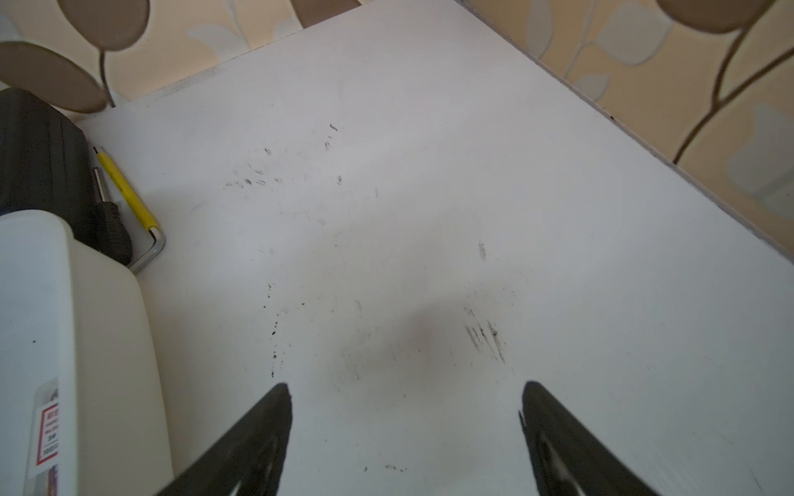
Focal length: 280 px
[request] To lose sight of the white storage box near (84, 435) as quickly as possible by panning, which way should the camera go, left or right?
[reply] right
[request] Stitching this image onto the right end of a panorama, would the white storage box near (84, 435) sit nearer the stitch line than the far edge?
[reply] yes
